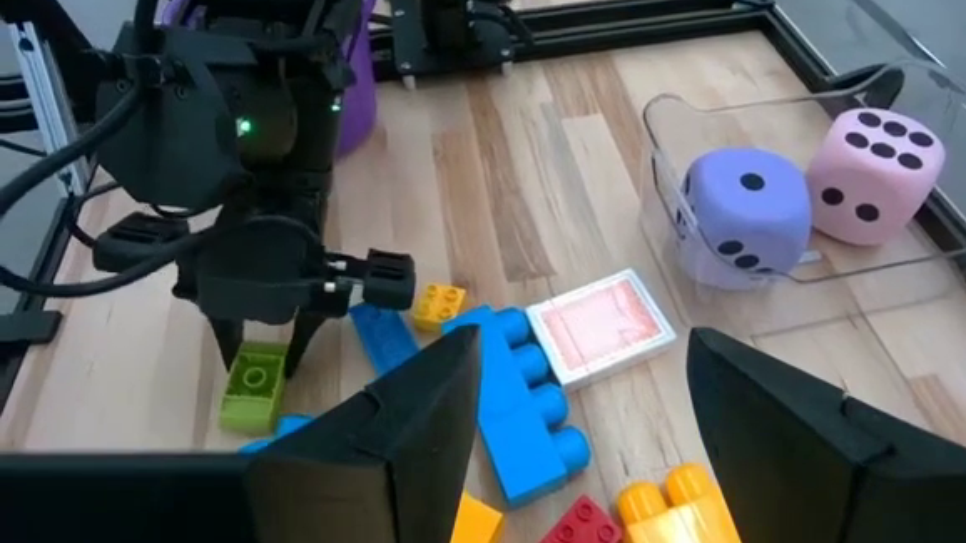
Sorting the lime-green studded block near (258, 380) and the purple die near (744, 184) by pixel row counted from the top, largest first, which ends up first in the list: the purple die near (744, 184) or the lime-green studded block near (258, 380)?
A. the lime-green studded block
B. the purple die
A. the lime-green studded block
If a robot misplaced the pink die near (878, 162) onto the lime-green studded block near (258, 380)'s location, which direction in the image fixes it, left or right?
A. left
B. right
B. right
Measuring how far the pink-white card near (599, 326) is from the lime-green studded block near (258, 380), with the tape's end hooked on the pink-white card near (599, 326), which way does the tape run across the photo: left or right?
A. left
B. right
A. left
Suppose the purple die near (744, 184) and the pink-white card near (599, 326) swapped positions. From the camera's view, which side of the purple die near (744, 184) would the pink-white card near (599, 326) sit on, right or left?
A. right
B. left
A. right
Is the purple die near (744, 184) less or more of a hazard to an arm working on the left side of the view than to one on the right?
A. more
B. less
B. less
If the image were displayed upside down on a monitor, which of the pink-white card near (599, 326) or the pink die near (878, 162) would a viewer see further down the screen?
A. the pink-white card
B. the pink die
B. the pink die
